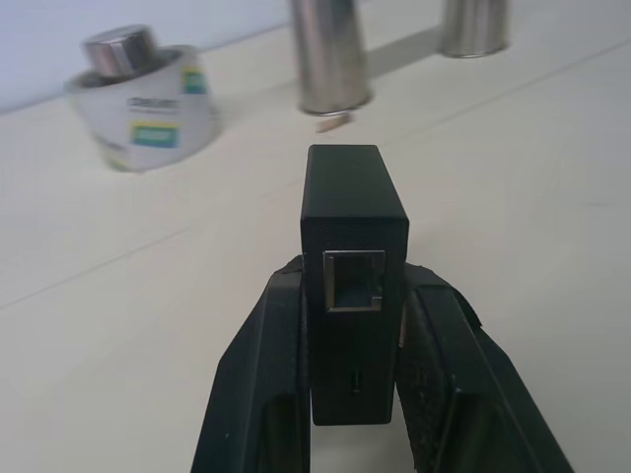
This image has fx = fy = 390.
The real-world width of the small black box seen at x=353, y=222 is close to 0.7 inches.
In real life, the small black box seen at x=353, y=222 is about 2.7 inches long.
